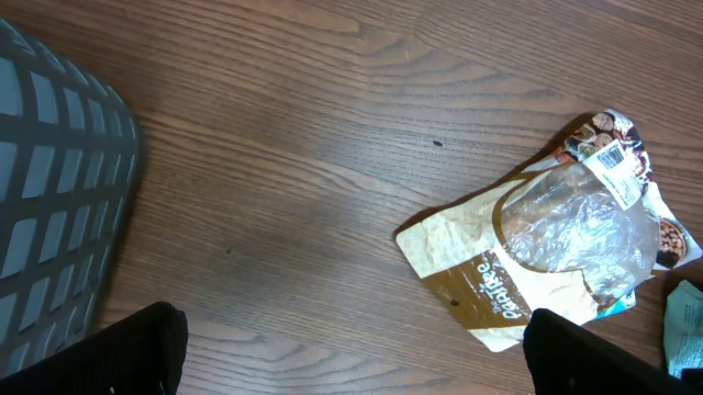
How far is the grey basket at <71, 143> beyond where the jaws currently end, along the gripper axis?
10.6 centimeters
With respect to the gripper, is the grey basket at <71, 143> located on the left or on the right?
Left
